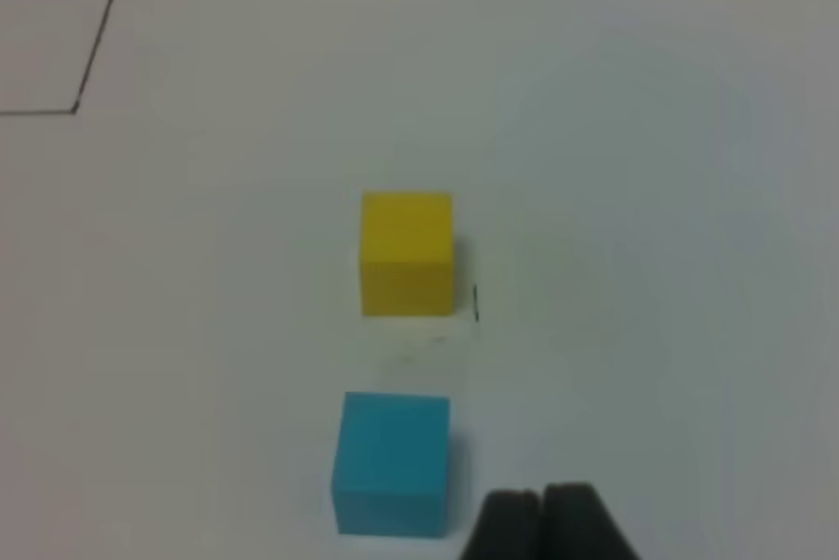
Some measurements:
Q: distance the blue cube @ [390, 475] and the yellow cube @ [404, 227]
A: 117 millimeters
Q: How much is the width of the yellow cube @ [404, 227]?
A: 39 millimeters
Q: Tell me if the blue cube @ [390, 475] would slide into a 20 millimeters opening without touching the sides. Reply YES or NO.
A: NO
Q: I'd like the distance from the camera to the blue cube @ [390, 475].
A: 348 millimeters
Q: Estimate the distance between the camera and the yellow cube @ [404, 227].
A: 418 millimeters
